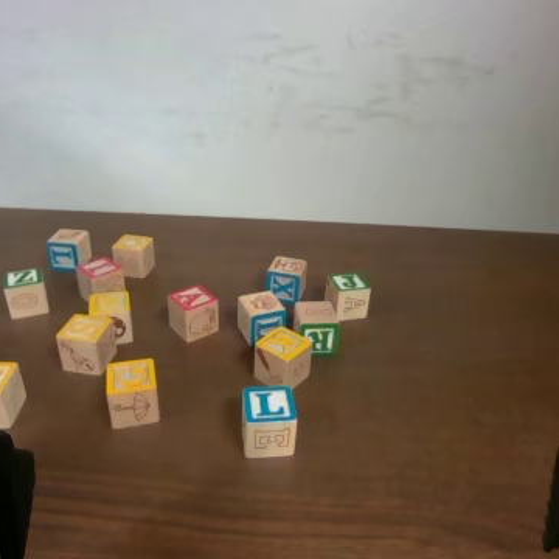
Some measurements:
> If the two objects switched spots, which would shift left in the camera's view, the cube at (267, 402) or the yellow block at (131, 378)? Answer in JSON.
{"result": "the cube"}
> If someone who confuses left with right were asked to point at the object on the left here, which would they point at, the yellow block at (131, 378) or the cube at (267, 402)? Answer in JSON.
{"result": "the cube"}
